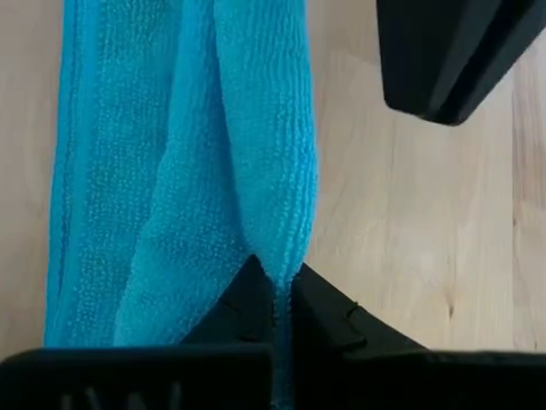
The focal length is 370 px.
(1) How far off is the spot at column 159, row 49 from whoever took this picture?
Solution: Approx. 5.1 inches
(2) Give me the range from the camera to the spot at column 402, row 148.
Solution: Approx. 7.7 inches
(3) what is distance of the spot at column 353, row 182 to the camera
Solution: Approx. 7.0 inches
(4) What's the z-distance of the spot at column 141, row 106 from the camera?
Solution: Approx. 5.0 inches
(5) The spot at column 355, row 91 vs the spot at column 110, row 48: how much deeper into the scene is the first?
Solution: Approx. 2.3 inches
